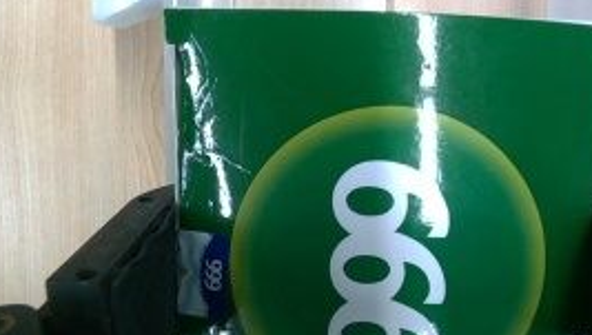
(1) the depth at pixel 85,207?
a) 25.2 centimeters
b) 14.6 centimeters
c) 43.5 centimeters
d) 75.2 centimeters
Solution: a
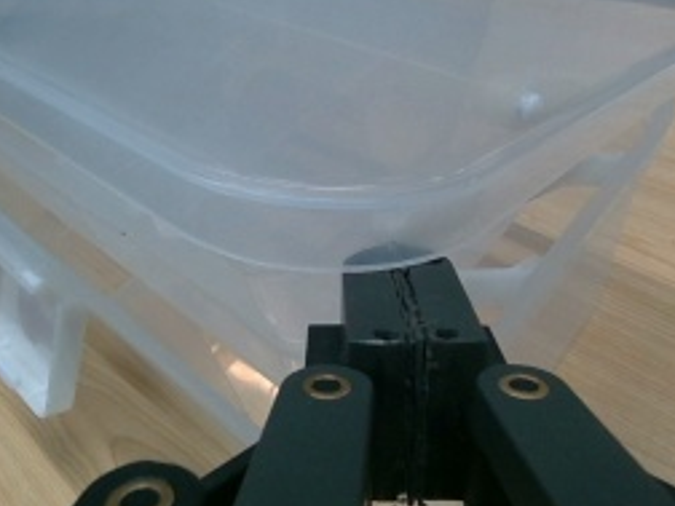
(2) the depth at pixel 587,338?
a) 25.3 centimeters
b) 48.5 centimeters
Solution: a
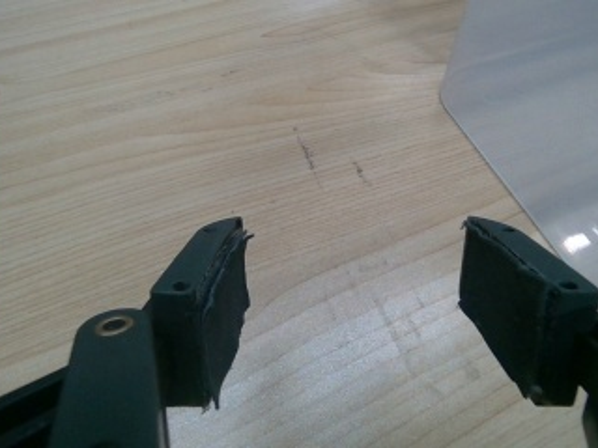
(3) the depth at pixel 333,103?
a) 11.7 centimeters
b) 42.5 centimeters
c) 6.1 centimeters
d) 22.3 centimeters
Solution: d
